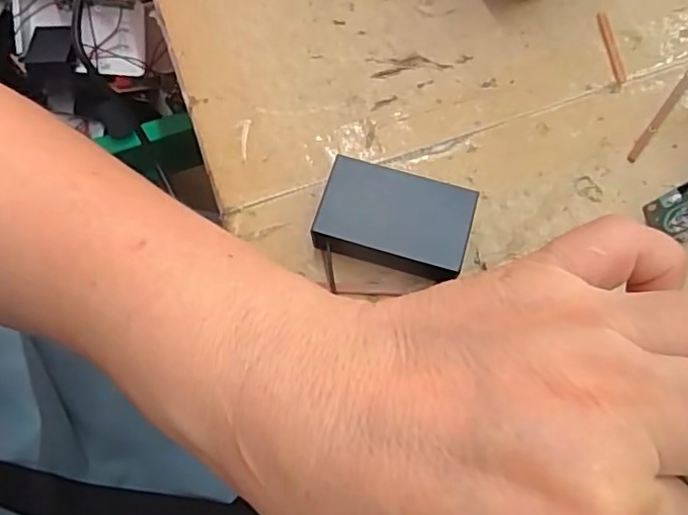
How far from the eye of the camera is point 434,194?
0.188 m

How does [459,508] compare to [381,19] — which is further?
[381,19]

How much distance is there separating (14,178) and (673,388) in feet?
0.581

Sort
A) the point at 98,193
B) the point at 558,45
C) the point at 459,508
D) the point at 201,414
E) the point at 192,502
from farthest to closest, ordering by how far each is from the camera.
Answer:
the point at 192,502 → the point at 558,45 → the point at 98,193 → the point at 201,414 → the point at 459,508

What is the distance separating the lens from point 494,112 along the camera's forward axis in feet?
0.704

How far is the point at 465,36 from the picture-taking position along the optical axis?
0.731ft

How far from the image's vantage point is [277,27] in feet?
0.743

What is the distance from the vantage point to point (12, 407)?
309mm

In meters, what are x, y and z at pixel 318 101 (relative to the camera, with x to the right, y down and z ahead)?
(-0.009, -0.058, 0.217)

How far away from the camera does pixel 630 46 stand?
0.723 feet

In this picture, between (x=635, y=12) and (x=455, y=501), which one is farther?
(x=635, y=12)

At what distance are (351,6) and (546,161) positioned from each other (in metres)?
0.097

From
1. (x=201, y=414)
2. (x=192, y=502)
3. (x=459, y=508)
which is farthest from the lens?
(x=192, y=502)

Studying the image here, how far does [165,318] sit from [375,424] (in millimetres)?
58

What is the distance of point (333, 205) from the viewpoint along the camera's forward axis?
186 mm

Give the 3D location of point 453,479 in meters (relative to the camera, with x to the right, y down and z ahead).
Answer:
(0.021, 0.041, 0.110)

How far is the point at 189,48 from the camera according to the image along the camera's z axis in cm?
22.5

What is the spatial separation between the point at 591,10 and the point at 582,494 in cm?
19.4

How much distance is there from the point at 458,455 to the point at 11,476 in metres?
0.267

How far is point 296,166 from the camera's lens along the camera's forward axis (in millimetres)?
209

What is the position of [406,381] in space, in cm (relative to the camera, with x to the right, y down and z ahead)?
(1.3, 2.6, 12.5)

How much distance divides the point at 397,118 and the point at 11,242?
0.431ft

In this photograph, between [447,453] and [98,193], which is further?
[98,193]
